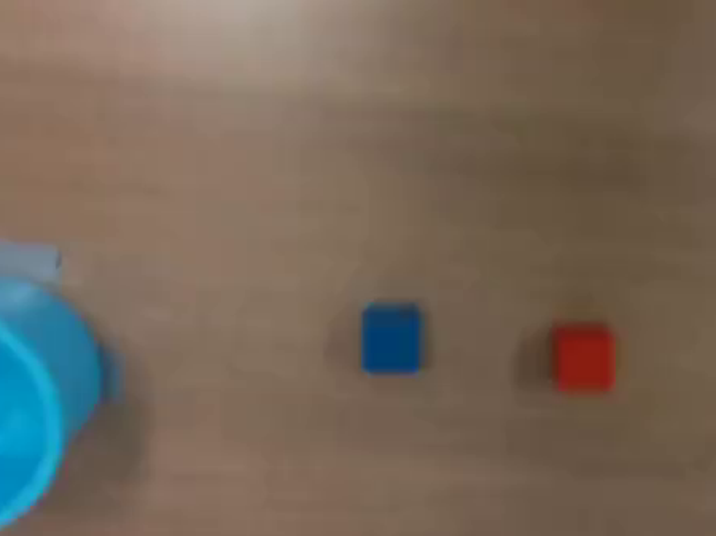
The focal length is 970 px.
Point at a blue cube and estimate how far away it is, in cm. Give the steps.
Position in the image: (389, 337)
Endpoints: (361, 338), (424, 338)
Apparent span = 424 - 361 = 63 px
Actual span ≈ 2.7 cm
Distance from the camera = focal length · actual span / apparent span = 970 · 2.7 / 63 = 41.6 cm
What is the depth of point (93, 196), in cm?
42.7
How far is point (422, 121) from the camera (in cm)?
43.0
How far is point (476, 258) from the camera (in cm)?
44.4
